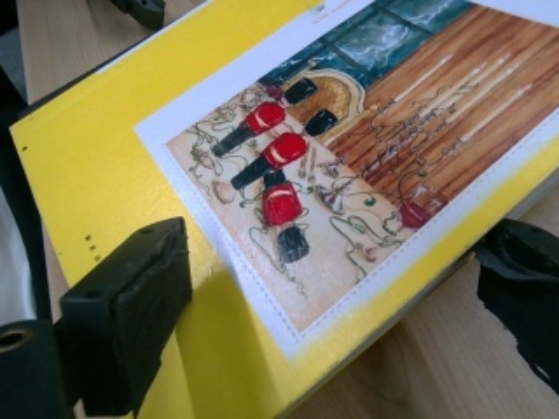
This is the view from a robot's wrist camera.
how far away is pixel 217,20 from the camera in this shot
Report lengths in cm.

15.5 centimeters, roughly.

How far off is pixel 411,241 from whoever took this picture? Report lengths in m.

Maybe 0.092 meters.

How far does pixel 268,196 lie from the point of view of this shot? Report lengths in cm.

That's 11.0 centimeters.

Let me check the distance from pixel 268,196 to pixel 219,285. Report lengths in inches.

Looks like 1.2 inches.

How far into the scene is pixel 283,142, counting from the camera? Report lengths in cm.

11.8 centimeters, roughly.

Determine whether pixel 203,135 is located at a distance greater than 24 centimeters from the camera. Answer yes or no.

No

